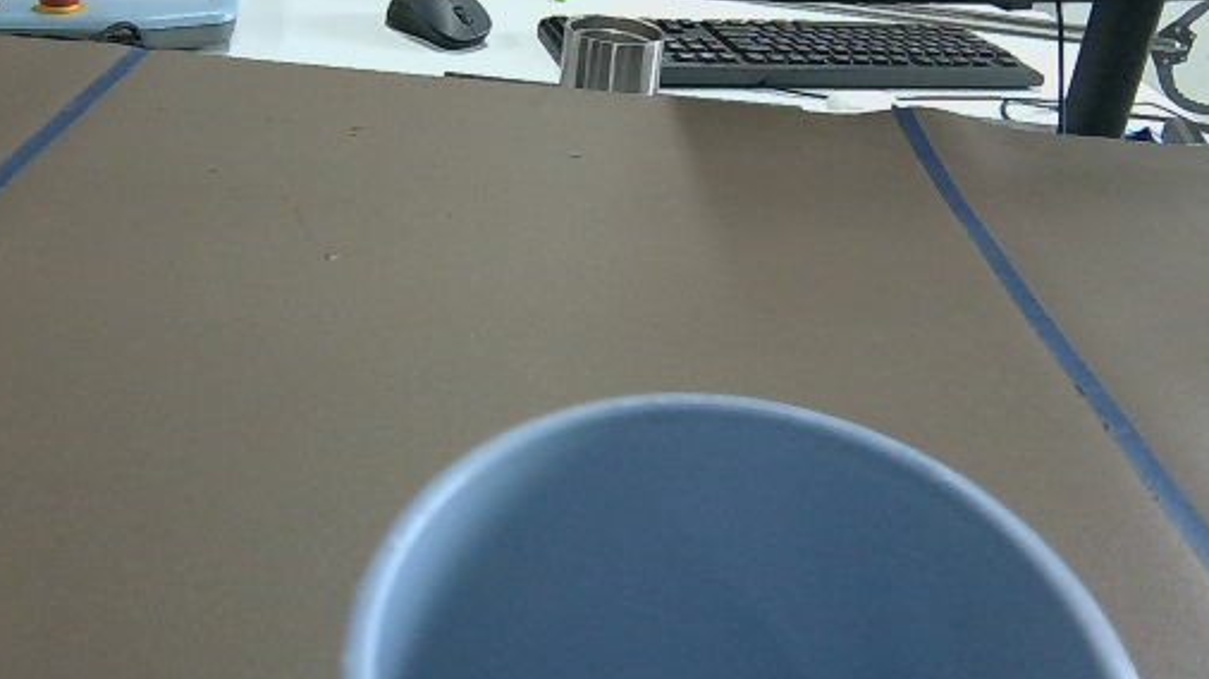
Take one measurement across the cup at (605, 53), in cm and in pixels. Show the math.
Actual span ≈ 5.5 cm
Endpoints: (561, 49), (659, 58)
Span in the image = √((659 - 561)² + (58 - 49)²) = 98 px
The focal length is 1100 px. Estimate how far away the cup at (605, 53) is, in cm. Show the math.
Distance = focal length · actual span / span in the image = 1100 · 5.5 / 98 = 61.7 cm
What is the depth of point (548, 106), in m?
0.56
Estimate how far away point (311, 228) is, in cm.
42.1
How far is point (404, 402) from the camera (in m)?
0.33
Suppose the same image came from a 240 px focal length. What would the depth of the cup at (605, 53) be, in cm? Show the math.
Distance = focal length · actual span / span in the image = 240 · 5.5 / 98 = 13.5 cm
